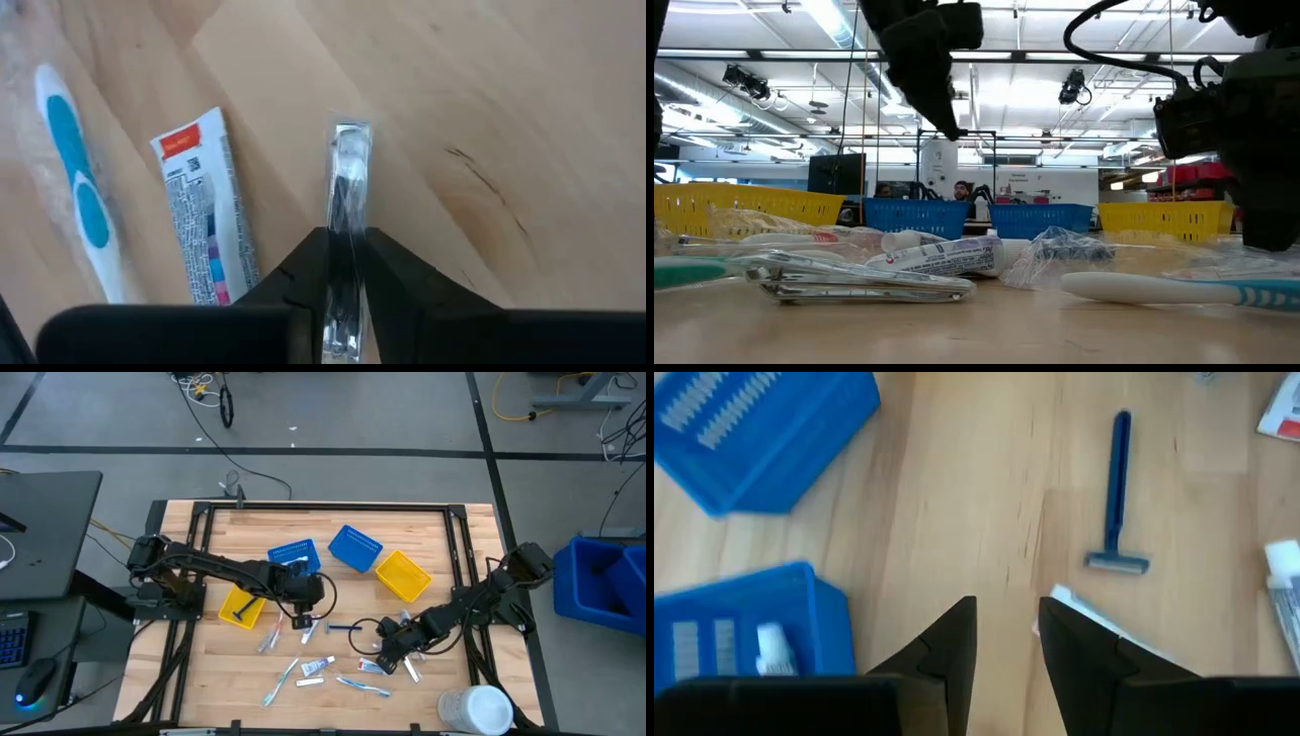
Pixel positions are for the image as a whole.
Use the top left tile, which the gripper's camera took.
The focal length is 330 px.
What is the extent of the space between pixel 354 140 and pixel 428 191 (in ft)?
0.093

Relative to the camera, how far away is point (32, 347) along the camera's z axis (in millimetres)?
35

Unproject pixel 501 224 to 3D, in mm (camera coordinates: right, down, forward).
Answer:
(54, 12, 97)

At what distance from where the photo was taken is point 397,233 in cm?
10.8

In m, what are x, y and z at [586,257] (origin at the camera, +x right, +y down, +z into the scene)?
(0.074, 0.020, 0.090)

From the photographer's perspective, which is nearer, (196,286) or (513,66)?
(513,66)

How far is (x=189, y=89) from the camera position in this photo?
0.130 metres

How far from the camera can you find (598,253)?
89mm

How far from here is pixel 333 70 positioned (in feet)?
0.357

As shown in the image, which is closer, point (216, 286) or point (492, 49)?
point (492, 49)

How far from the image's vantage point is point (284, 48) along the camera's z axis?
11.4 cm

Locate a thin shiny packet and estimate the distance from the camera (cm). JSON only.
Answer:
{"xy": [348, 192], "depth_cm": 10.5}

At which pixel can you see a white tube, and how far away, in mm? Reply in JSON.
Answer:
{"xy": [197, 202], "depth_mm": 122}

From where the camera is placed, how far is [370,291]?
91mm

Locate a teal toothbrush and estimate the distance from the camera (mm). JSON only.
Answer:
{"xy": [75, 161], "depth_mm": 147}

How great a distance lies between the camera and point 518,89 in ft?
0.299

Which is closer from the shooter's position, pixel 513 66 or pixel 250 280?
pixel 513 66

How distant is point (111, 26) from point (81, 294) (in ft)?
0.437

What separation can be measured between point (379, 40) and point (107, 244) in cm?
14.0

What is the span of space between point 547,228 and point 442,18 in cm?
6.8
